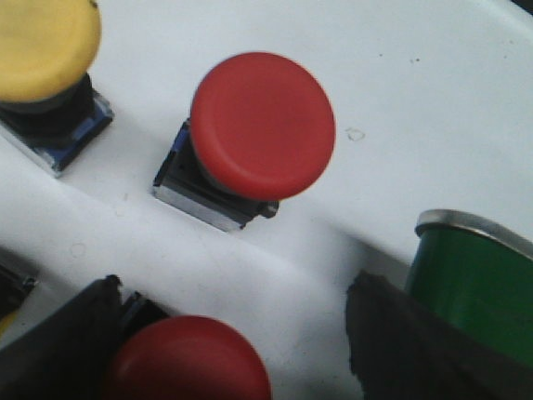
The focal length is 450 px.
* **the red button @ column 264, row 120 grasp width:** 3.7 centimetres
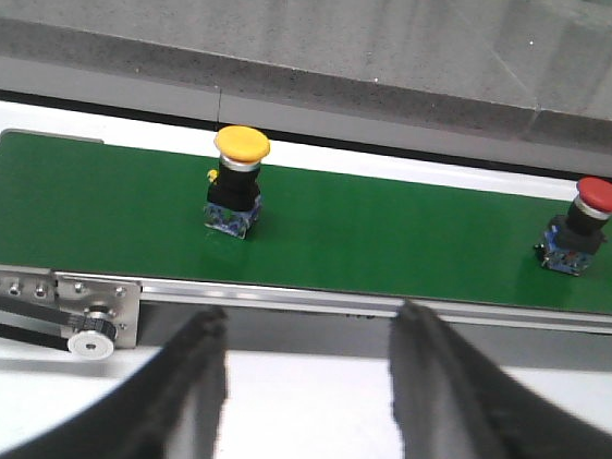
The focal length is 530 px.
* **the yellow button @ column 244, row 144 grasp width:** 3.5 centimetres
